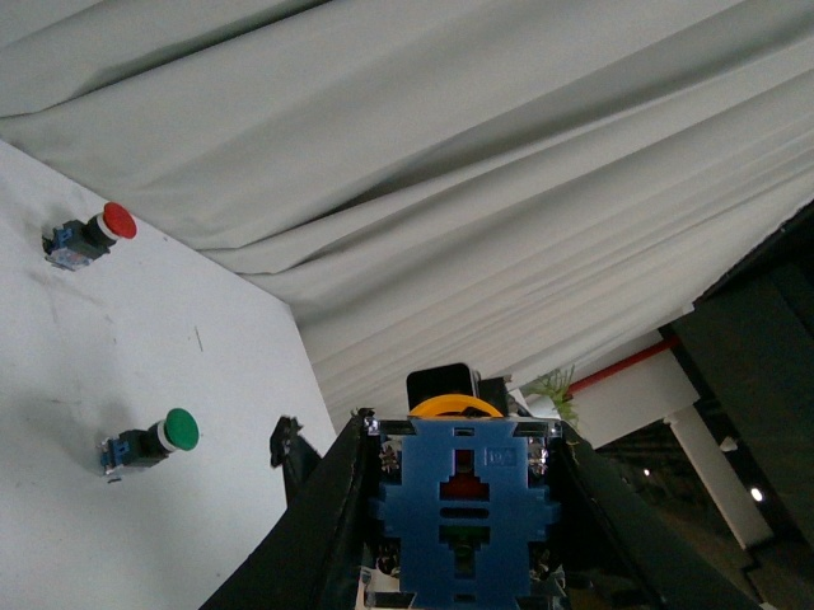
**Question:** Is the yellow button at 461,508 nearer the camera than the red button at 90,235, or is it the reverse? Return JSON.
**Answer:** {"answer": "yellow button"}

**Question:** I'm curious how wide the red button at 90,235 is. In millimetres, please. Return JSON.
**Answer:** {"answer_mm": 37}

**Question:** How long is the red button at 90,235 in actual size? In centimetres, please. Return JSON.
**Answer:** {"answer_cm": 8.4}

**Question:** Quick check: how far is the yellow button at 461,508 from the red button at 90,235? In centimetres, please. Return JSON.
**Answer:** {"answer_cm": 50.7}

